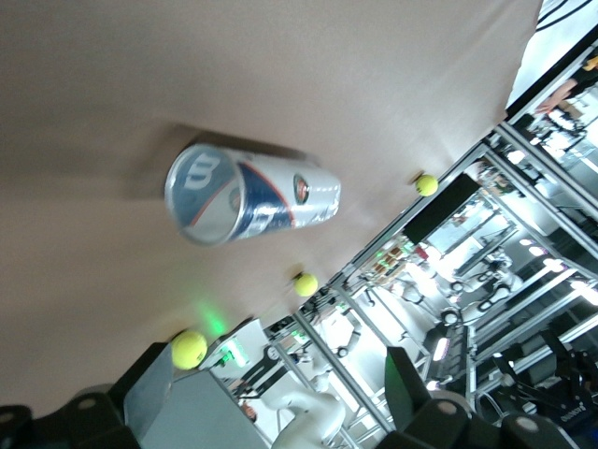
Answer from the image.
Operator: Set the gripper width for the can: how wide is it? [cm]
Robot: 7.4
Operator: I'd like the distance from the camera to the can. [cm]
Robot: 31.2
